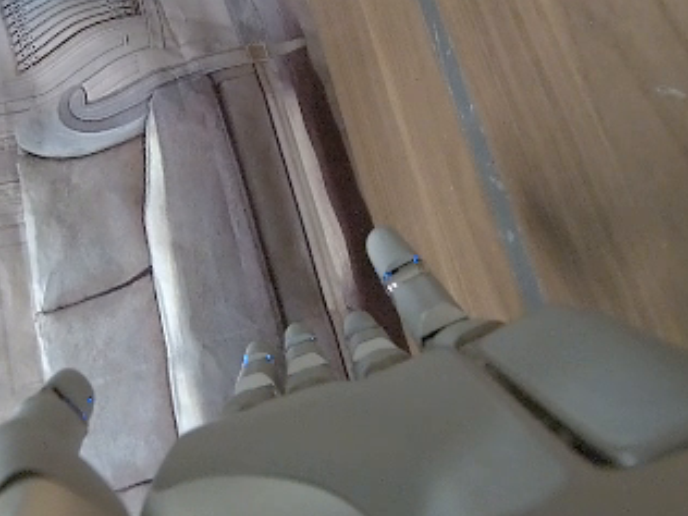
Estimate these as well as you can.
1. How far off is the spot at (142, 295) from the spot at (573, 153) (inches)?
16.1 inches.
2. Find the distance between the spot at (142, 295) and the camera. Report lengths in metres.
0.475 metres.
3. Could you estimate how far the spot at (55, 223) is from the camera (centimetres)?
50.0 centimetres.
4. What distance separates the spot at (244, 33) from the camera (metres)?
0.576 metres.
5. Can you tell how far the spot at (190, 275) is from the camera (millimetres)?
468 millimetres.
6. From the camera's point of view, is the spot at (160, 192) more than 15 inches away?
Yep.
